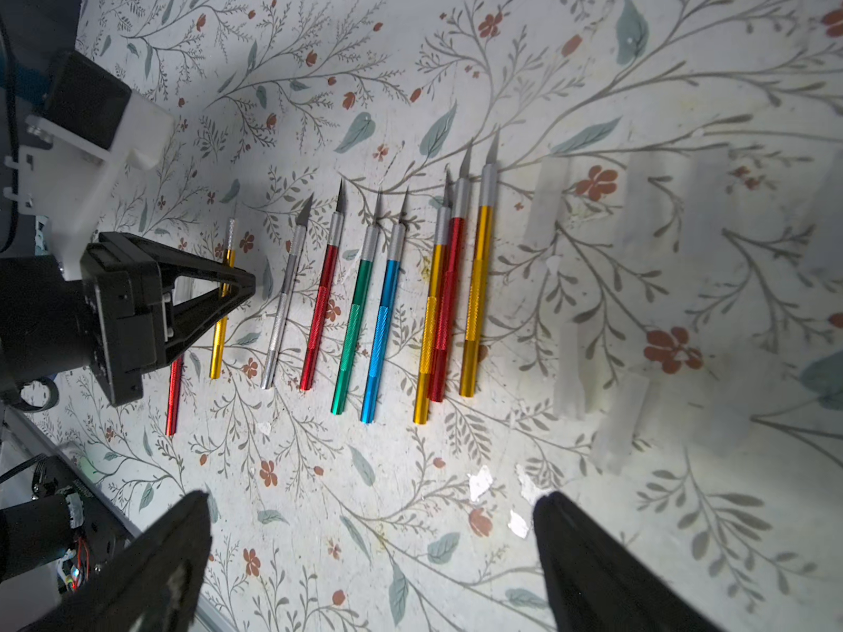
Projected onto the approach axis, the distance from the fingertips to the thin red knife at x=339, y=207 comes to 18 centimetres.
For the TCP to aim directly at the thin red knife at x=339, y=207, the required in-plane correction is 3 centimetres left and 4 centimetres up.
